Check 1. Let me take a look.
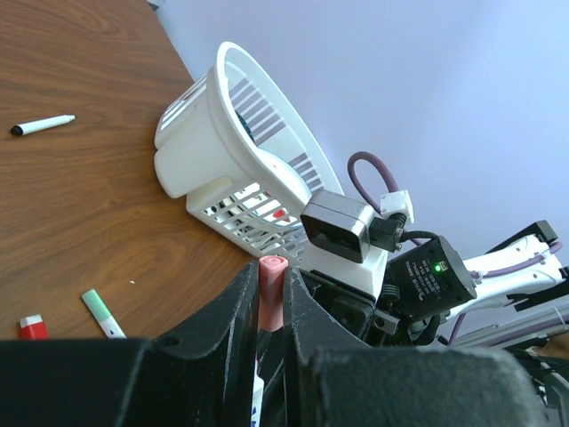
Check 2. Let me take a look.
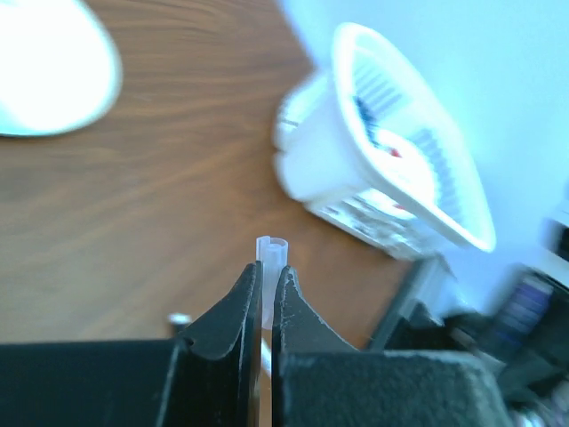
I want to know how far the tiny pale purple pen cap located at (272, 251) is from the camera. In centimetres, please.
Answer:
About 14.1 centimeters
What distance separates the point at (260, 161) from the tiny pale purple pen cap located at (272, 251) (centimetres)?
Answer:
About 37.9 centimeters
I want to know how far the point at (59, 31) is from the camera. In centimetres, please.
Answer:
About 35.0 centimeters
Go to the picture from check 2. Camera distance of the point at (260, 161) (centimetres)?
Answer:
About 50.6 centimeters
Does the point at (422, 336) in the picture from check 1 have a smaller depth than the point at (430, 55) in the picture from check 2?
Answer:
Yes
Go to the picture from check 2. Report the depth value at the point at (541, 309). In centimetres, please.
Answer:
About 25.8 centimeters
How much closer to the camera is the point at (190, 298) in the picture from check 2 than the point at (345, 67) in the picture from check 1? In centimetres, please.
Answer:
37.9 centimeters
